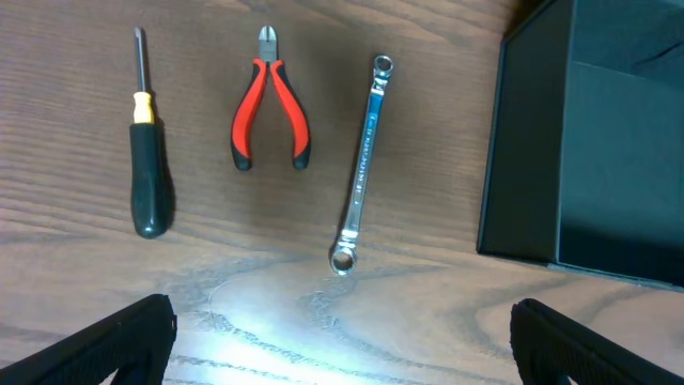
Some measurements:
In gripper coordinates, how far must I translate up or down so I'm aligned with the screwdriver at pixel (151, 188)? Move 2.3 cm down.
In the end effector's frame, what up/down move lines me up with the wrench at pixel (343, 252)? Move 7.6 cm down.
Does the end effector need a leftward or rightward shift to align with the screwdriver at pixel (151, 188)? It's left for the screwdriver at pixel (151, 188).
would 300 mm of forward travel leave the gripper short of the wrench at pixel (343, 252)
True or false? false
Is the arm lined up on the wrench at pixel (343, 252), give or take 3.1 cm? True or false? false
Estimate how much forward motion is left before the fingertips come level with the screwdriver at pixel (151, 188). Roughly 12.9 cm ahead of the tips.
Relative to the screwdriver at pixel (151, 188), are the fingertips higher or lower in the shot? In the shot, the fingertips appear lower than the screwdriver at pixel (151, 188).
